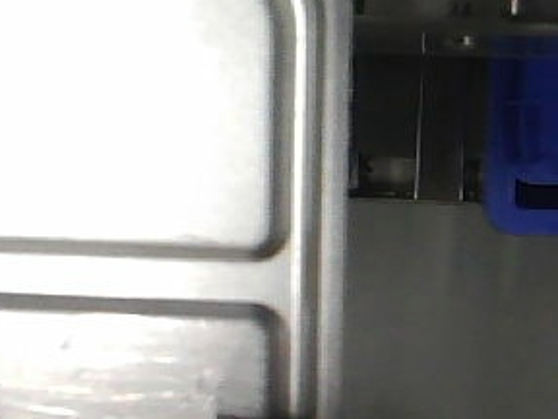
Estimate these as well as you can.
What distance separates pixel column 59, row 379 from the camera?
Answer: 14.1cm
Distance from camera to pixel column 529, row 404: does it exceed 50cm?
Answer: yes
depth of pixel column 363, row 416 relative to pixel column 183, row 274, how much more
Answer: 77.2cm
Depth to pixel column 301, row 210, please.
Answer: 13.1cm
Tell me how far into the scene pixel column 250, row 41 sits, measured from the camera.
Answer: 13.0cm
